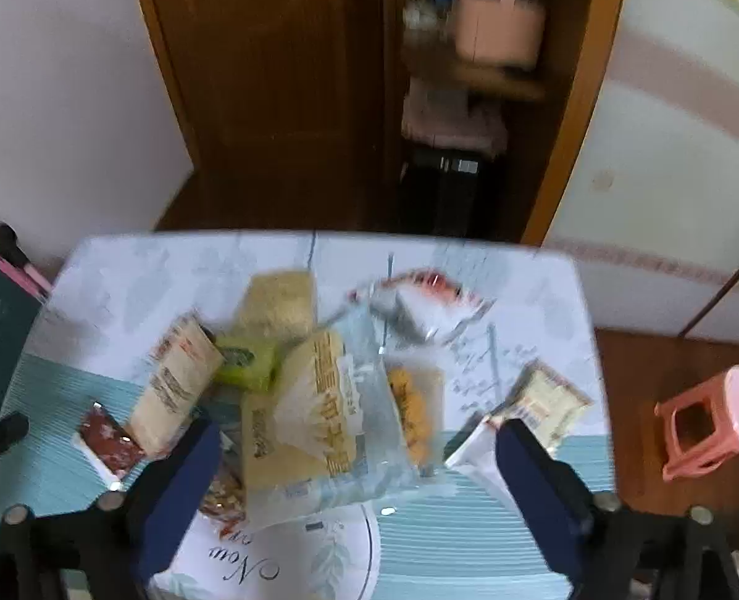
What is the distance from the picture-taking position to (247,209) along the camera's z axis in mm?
1429

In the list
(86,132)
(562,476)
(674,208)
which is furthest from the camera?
(86,132)

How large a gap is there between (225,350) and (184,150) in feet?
4.851

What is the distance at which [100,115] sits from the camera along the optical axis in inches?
34.36

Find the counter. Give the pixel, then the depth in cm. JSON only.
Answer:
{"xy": [456, 559], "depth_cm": 22.6}

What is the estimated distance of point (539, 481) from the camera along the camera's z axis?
7.8 cm

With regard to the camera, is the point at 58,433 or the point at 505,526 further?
the point at 58,433

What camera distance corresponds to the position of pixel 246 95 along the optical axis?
1.229 m

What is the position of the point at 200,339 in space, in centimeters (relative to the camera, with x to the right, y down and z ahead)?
(-13.7, 3.1, 28.4)

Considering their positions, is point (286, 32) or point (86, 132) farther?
point (286, 32)

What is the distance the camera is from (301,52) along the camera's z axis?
3.528 feet

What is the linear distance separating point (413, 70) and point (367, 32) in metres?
0.561

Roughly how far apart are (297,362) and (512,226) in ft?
2.459

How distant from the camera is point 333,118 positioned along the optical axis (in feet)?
4.272

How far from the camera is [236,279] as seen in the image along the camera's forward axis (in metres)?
0.380

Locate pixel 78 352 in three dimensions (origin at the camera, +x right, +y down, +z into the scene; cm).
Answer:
(-32.7, 5.5, 32.9)

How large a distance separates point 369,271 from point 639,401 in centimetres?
106.9

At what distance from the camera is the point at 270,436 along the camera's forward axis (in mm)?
246
